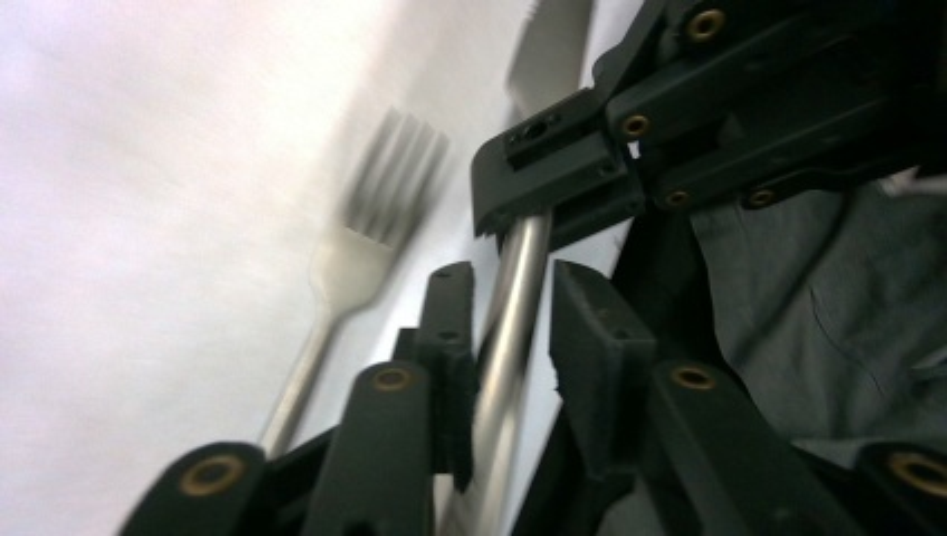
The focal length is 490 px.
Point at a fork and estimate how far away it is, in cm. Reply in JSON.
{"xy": [362, 244], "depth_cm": 16.0}
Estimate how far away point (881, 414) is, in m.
0.245
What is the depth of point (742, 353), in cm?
25.6
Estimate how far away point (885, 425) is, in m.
0.243
